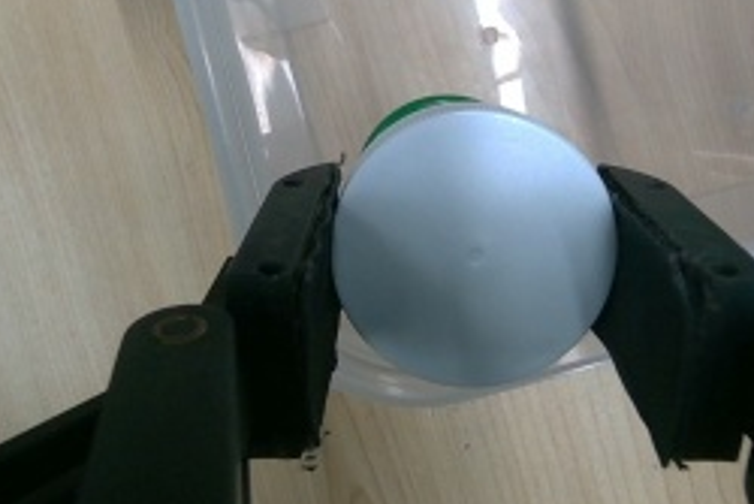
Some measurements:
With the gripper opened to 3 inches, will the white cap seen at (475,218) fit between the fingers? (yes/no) yes
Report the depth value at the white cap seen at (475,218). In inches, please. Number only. 3.4
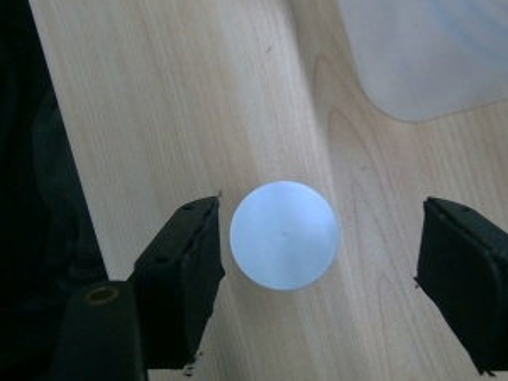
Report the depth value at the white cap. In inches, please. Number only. 5.3
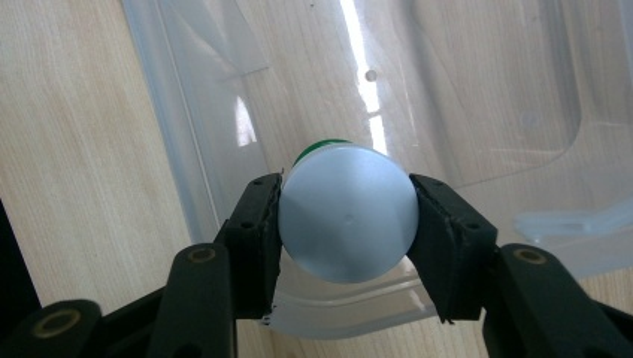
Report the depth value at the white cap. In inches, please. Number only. 3.4
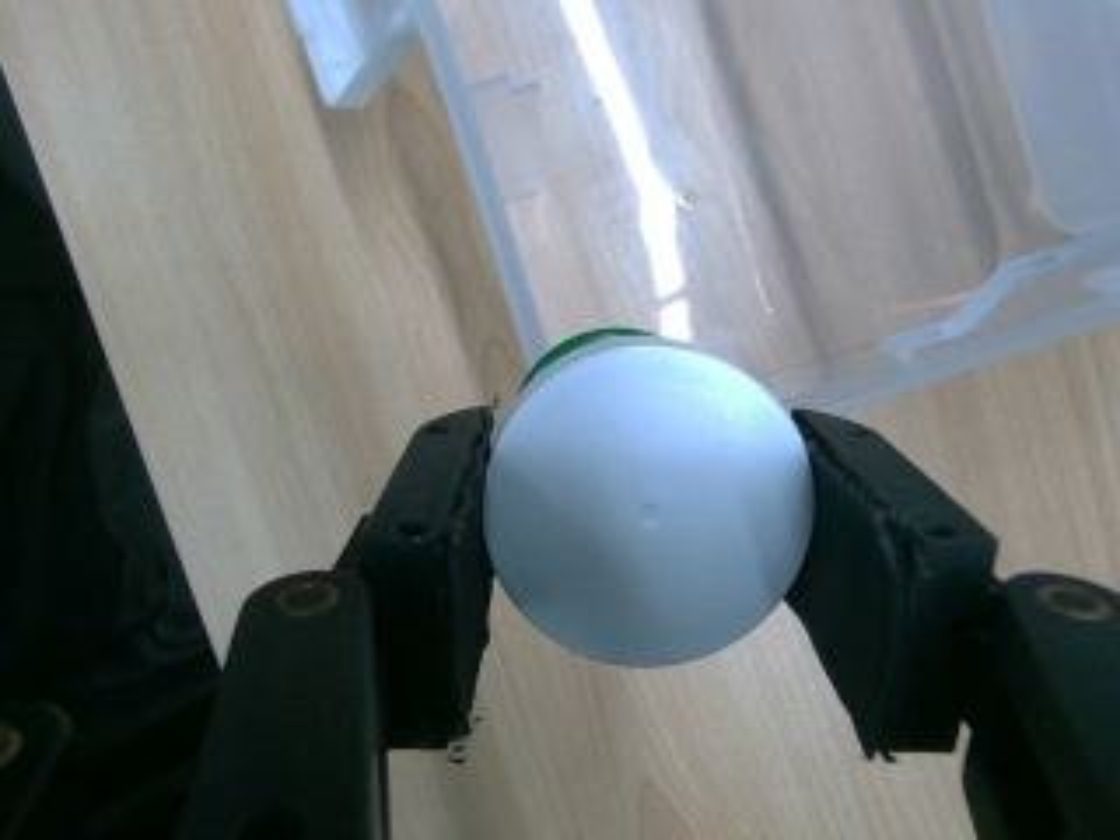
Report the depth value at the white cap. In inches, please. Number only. 3.4
